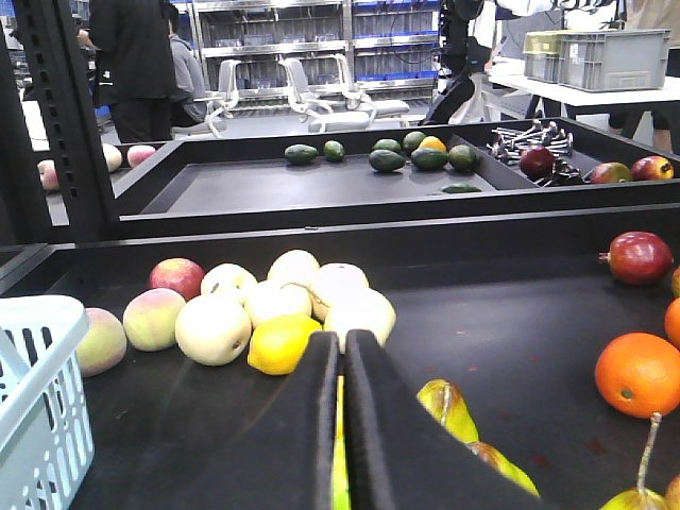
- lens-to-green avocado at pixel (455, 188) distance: 41.9 inches
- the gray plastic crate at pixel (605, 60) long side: 16.9 inches
